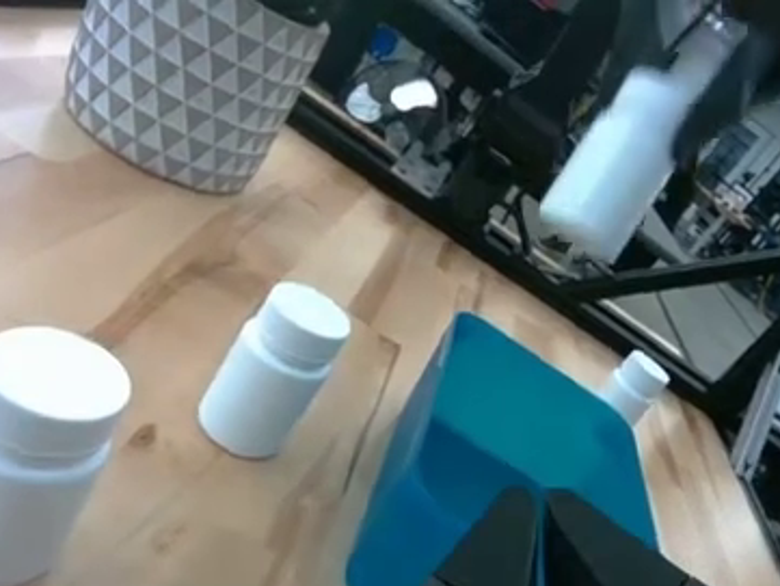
**Is the tool center point of the end effector to the left of the white cap at 50,381?**
no

**Please say which way the bottle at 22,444 must be moved horizontally for it to be centred in this photo.**
right

